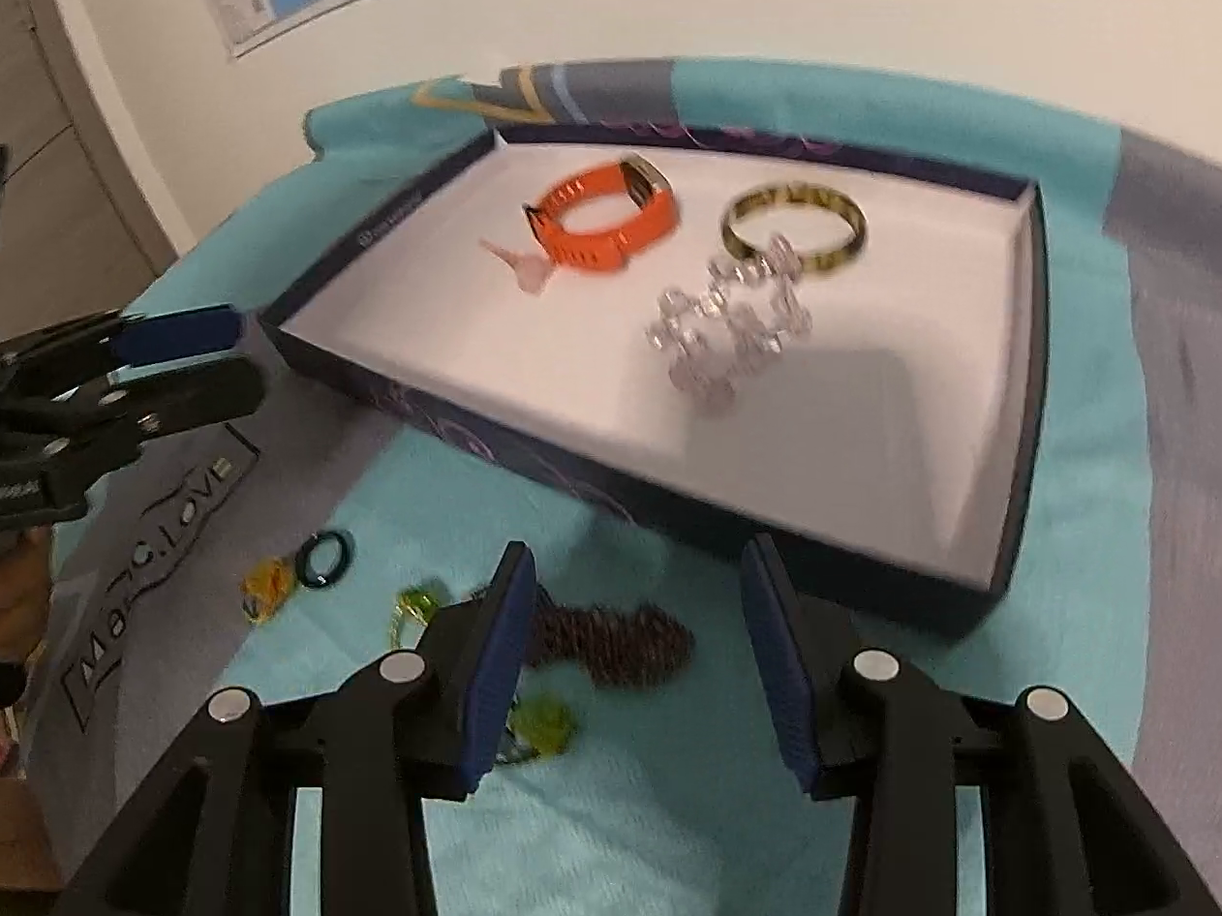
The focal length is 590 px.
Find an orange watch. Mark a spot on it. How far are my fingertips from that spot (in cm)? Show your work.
Where the fingertips would meet: pixel (640, 572), depth ≈ 12.9 cm
Orange watch: pixel (607, 248), depth ≈ 23.3 cm
Ahead = object depth - fingertip depth = 23.3 - 12.9 = 10.4 cm
Right of the fingertips ≈ -1.2 cm
Down from the fingertips ≈ -10.1 cm
Total distance = sqrt(ahead^2 + right^2 + down^2) = sqrt(10.4^2 + (-1.2)^2 + (-10.1)^2) = 14.5 cm
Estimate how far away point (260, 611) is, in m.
0.16
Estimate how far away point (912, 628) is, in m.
0.13
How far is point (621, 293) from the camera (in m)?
0.23
